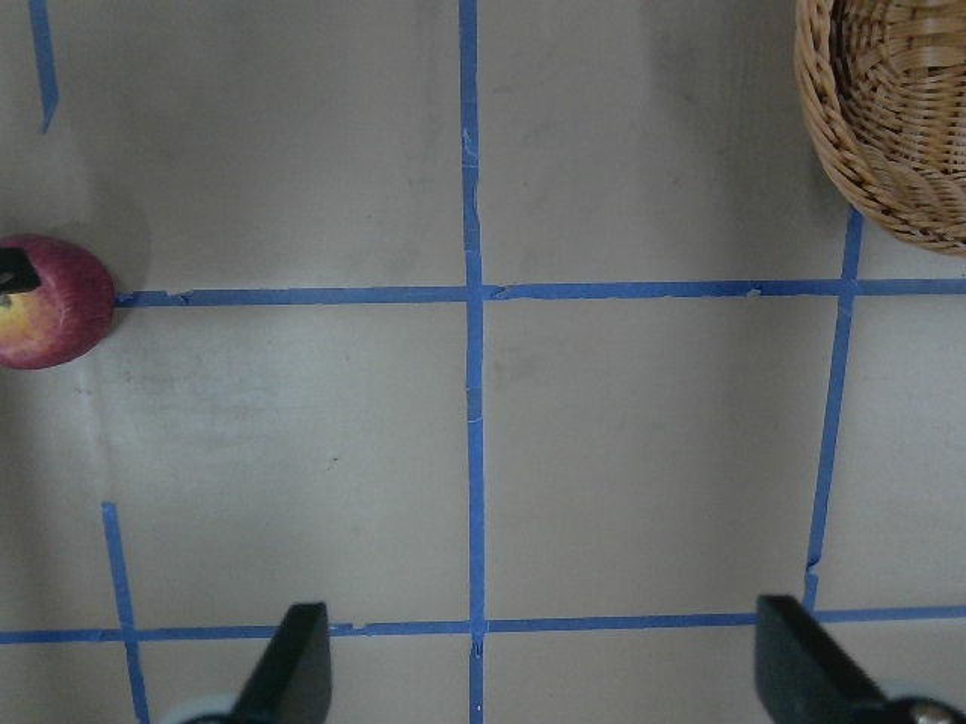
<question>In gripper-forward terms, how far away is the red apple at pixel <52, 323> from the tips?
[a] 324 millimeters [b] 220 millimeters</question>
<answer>[b]</answer>
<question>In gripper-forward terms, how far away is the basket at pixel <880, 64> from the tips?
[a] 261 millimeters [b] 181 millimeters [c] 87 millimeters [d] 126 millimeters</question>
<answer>[a]</answer>
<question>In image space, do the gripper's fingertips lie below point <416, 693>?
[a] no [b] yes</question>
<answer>[a]</answer>
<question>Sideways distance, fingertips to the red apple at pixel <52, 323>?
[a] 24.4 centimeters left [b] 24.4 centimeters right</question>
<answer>[a]</answer>
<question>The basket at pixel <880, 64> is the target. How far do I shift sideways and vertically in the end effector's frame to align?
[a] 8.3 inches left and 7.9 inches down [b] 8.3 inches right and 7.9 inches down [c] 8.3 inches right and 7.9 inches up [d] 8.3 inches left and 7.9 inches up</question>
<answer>[c]</answer>
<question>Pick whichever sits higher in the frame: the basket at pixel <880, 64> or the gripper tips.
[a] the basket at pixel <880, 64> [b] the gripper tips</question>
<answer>[a]</answer>
